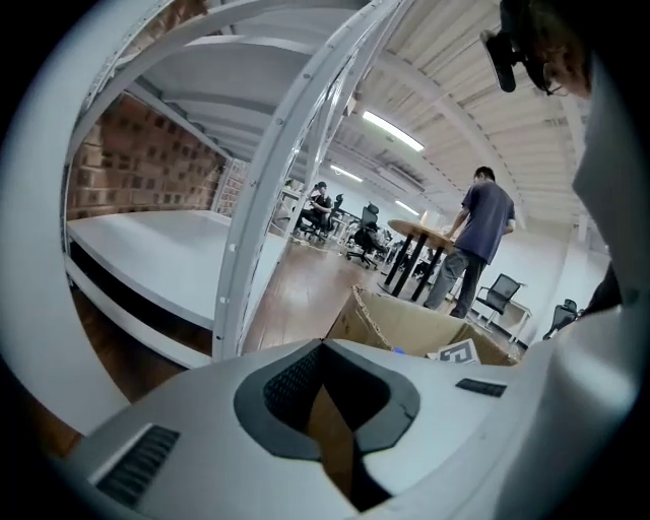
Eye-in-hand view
depth reading for the surface at (345, 284)	1.24 metres.
the round table seen at (426, 231) camera range	1.21 metres.
the surface at (363, 244) distance from lens	2.65 metres.
measured distance the surface at (202, 321) to the round table seen at (426, 231)	1.52 metres.
true distance the surface at (307, 321) to the surface at (363, 244)	2.24 metres.
